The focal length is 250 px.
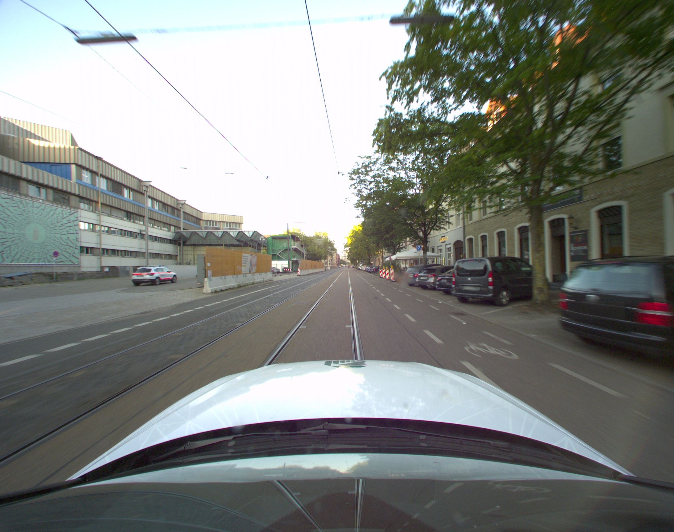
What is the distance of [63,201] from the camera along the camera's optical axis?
2845 cm

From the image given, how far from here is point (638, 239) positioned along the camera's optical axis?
30.4 feet

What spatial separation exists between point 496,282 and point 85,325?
1376 centimetres

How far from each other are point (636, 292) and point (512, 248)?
14.5 m

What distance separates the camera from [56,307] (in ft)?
35.7

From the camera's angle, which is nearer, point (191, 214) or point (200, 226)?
point (191, 214)

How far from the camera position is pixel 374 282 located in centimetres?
2329

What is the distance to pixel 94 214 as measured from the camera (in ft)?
106

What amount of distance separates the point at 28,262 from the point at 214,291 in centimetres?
2303

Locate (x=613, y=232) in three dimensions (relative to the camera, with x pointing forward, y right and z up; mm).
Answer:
(12203, 13163, 1526)

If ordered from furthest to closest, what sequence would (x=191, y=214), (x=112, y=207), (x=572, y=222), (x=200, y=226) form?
(x=200, y=226), (x=191, y=214), (x=112, y=207), (x=572, y=222)

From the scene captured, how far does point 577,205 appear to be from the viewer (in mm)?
11612

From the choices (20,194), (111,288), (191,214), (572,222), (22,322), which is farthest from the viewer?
(191,214)

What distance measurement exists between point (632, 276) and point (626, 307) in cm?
46

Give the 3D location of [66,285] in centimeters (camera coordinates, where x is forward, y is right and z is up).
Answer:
(2079, -2265, -173)

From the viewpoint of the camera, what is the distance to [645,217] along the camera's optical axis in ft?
29.5

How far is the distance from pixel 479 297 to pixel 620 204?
696cm

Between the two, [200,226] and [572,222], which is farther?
[200,226]

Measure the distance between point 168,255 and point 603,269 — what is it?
59.8 metres

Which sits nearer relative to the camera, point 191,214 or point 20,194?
point 20,194

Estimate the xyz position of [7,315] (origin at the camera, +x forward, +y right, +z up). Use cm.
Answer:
(921, -1221, -183)

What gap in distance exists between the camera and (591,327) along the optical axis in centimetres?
412

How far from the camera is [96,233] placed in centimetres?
3270
